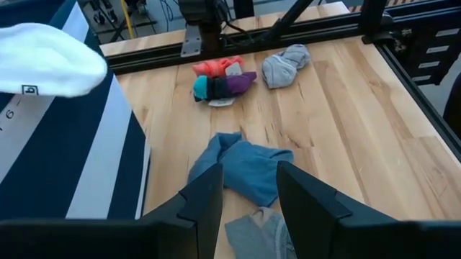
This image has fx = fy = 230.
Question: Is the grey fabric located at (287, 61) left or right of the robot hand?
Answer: right

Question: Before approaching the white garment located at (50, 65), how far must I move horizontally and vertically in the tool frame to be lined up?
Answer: 5.6 in to the left / 1.7 in up

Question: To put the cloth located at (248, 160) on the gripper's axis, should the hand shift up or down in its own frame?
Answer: down

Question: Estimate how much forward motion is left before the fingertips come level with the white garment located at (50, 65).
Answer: approximately 3.0 in

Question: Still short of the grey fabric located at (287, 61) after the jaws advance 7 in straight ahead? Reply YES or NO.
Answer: YES

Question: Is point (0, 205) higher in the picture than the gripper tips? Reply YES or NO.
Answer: NO

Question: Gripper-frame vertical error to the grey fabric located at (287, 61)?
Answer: 1.1 in up

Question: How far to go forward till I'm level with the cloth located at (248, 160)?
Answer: approximately 8.3 in

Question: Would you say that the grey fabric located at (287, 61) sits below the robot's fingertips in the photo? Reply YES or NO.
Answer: NO

